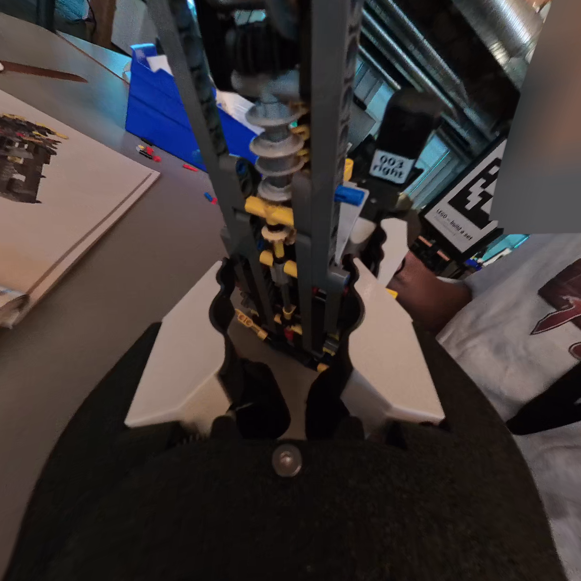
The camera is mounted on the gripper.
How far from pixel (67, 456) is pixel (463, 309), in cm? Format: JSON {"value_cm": 36.4}
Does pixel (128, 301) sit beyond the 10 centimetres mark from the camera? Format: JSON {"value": true}
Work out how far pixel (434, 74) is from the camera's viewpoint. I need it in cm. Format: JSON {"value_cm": 440.3}
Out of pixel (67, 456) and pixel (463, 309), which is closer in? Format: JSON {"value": "pixel (67, 456)"}
